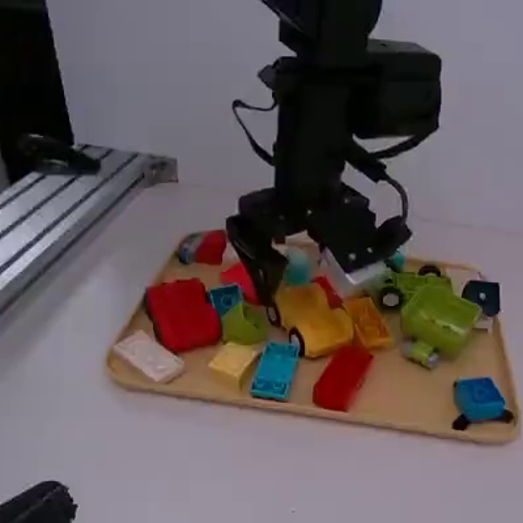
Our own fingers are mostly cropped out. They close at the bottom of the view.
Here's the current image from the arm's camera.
**Current distance from fingertips to the red block located at (339, 382)? Use a full sentence.**
The gap between the jaw tips and the red block located at (339, 382) is about 35.5 centimeters.

**How far off is the wooden tray located at (407, 398) from whoever took this picture? Use a full sentence.**
Looking through the camera, the wooden tray located at (407, 398) is about 47.1 centimeters away.

**left or right for the wooden tray located at (407, 398)
Use a full sentence.**
To center on the wooden tray located at (407, 398), the arm must translate right.

**How far left or right of the fingertips is the green vehicle located at (438, 319)? Use a full sentence.**
Centering the tool tip on the green vehicle located at (438, 319) calls for a sideways translation of 11.8 centimeters to the right.

**State whether the blue block located at (479, 399) appears left or right of the gripper. Use a full sentence.**
The blue block located at (479, 399) lies to the gripper's right.

